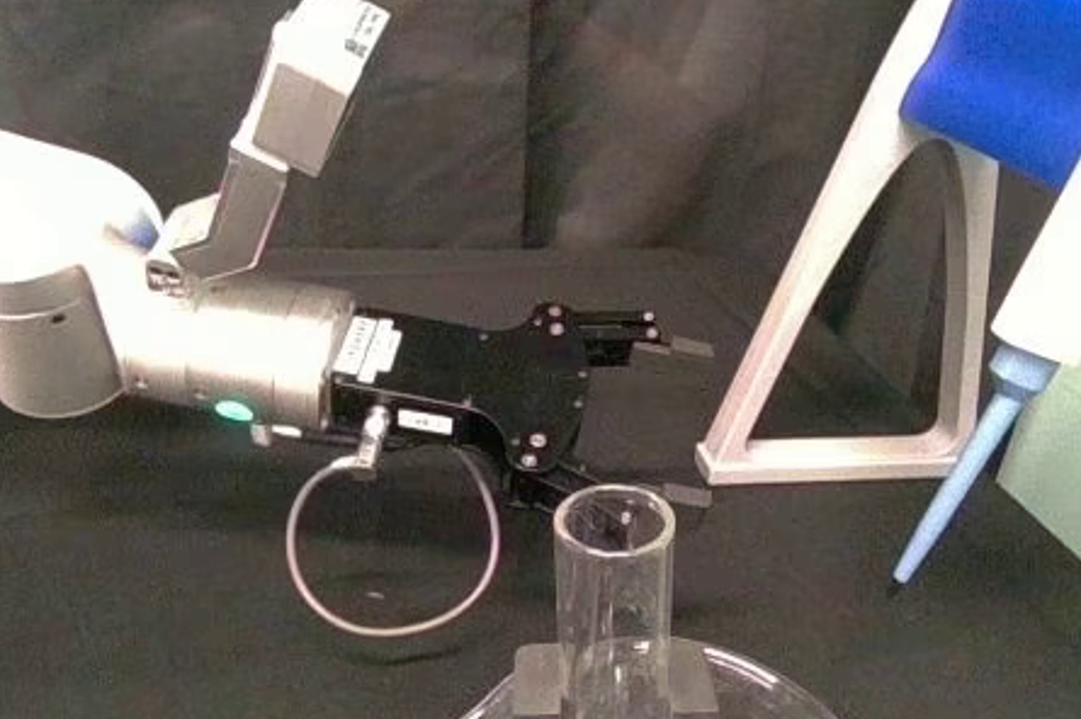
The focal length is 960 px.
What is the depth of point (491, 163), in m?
0.776
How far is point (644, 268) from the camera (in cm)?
80.5
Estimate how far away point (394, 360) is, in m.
0.370
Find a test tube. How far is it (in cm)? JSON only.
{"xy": [613, 530], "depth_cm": 14.1}
